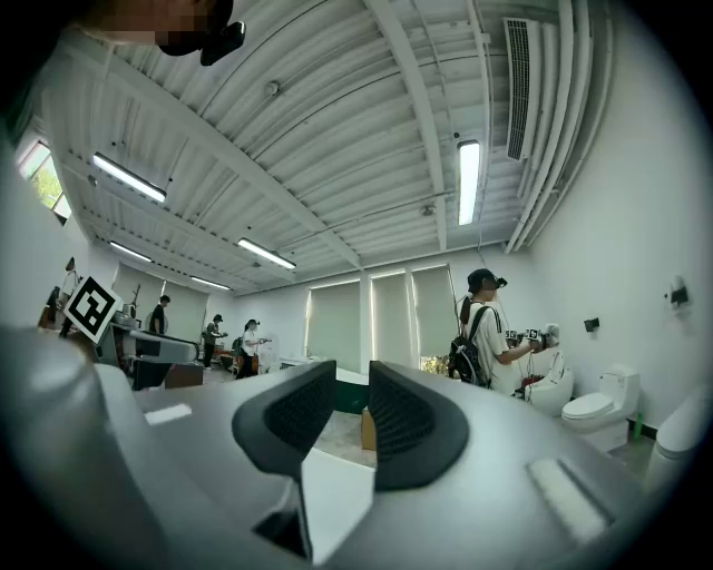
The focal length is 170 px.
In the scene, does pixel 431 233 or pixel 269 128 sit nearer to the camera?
pixel 269 128

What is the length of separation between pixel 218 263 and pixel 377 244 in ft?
12.401

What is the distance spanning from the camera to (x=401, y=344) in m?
2.855

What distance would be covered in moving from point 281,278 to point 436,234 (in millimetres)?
3953

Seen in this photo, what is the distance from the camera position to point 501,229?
7.455 ft

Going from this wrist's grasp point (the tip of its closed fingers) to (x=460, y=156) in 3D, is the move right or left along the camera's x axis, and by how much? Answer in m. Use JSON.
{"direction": "right", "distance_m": 0.919}

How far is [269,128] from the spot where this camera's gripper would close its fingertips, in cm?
188.7

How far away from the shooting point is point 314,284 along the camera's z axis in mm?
4208

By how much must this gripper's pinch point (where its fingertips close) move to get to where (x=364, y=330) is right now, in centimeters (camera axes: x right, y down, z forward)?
(24.5, 99.5, 311.0)

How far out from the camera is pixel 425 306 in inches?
114.09

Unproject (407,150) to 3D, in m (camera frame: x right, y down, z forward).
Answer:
(0.540, -1.249, 1.398)

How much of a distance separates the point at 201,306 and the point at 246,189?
16.164ft

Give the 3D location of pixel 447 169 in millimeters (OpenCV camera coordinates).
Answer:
(1039, -1177, 1526)

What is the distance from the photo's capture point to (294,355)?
3738mm

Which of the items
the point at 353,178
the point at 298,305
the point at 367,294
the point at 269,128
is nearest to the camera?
the point at 269,128

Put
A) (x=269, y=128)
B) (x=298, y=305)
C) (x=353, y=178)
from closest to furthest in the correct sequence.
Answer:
1. (x=269, y=128)
2. (x=353, y=178)
3. (x=298, y=305)

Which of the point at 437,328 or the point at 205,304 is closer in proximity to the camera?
the point at 437,328

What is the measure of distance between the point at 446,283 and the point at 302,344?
3.380 meters

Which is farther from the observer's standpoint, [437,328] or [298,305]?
[298,305]

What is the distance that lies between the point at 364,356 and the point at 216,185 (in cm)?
358.1

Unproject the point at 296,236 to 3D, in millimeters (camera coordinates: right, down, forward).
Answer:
(-946, -684, 2743)

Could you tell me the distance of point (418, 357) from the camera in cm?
263.4

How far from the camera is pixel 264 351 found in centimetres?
418.6

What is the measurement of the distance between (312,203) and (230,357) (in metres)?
4.946

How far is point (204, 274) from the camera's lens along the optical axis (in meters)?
4.065

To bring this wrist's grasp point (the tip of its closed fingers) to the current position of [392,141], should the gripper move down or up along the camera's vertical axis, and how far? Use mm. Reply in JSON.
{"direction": "up", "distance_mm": 1331}

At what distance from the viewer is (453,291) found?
2.700 metres
